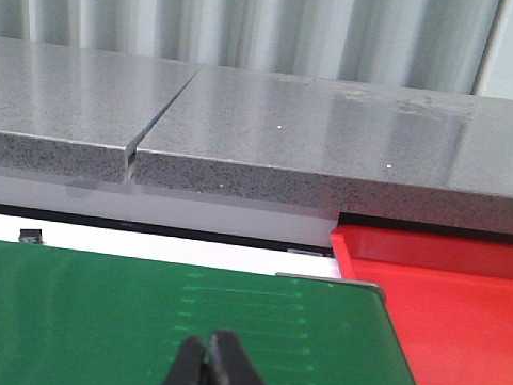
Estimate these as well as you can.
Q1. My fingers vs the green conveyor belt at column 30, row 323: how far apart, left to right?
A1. left 105 millimetres

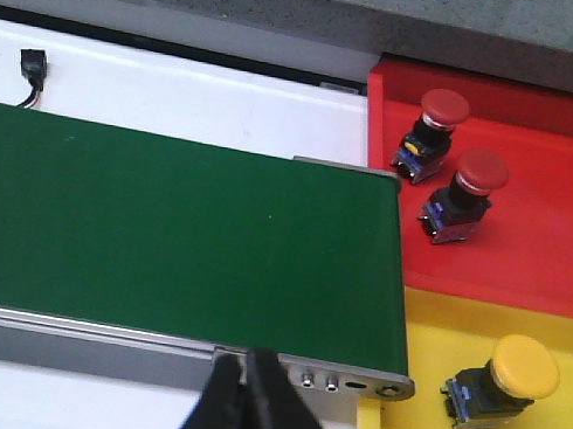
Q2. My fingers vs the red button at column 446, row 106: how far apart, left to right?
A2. right 152 millimetres

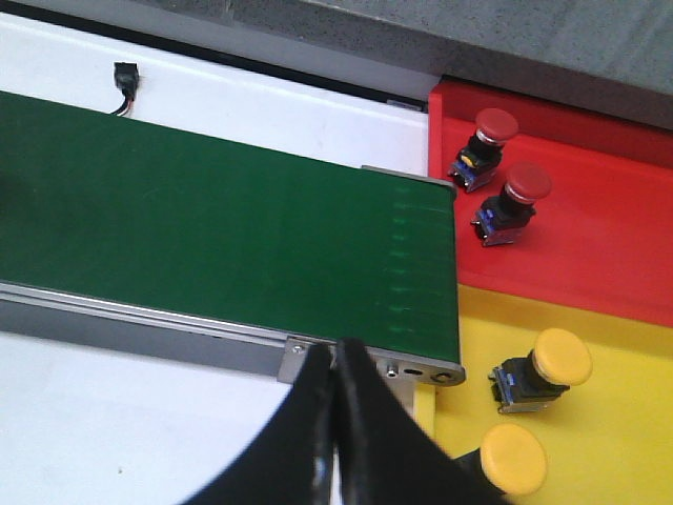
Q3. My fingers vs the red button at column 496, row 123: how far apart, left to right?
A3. right 136 millimetres

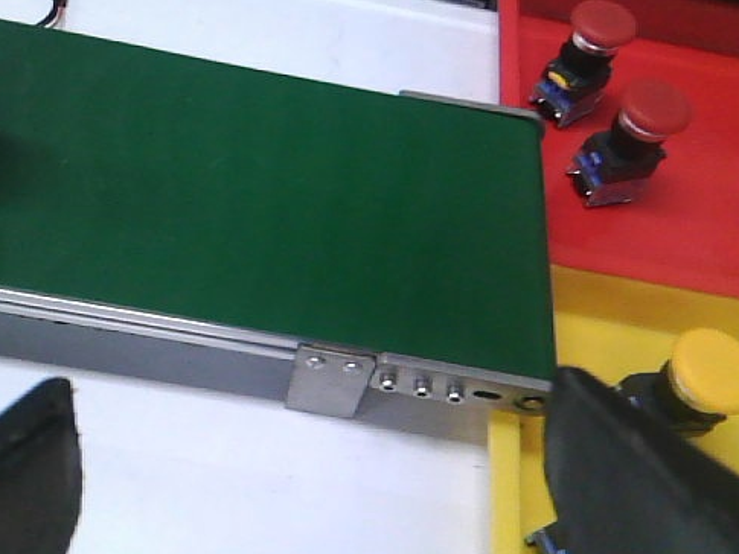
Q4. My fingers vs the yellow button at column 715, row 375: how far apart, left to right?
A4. right 163 millimetres

